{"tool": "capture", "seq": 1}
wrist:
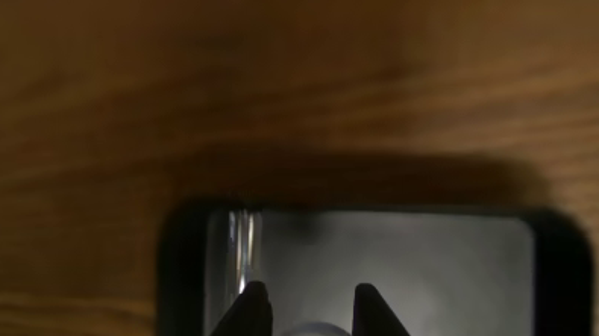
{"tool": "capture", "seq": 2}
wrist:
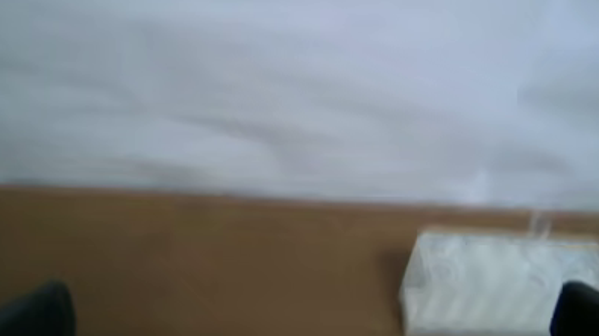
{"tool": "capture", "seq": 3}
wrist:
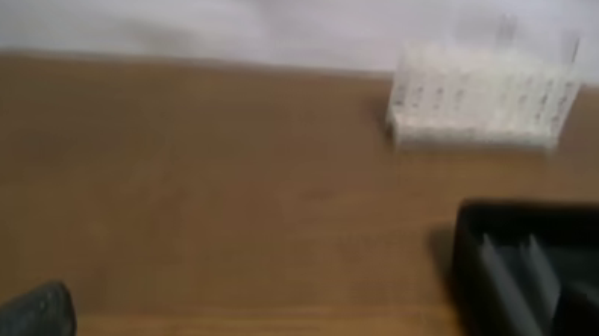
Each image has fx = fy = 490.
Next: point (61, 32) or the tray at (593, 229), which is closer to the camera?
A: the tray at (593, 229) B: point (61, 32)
A: the tray at (593, 229)
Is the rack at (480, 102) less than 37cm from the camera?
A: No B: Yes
A: No
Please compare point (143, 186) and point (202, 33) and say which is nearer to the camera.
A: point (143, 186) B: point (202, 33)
A: point (143, 186)
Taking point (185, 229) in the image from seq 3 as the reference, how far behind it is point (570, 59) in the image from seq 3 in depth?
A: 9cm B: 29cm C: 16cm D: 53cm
B: 29cm
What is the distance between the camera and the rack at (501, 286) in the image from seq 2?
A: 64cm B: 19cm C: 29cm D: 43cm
D: 43cm
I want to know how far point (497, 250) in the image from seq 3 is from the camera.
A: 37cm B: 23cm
A: 37cm
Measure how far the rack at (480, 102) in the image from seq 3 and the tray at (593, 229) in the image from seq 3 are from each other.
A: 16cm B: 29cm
A: 16cm
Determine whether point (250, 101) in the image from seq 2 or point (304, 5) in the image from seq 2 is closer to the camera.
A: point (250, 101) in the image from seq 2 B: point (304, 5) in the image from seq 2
B: point (304, 5) in the image from seq 2
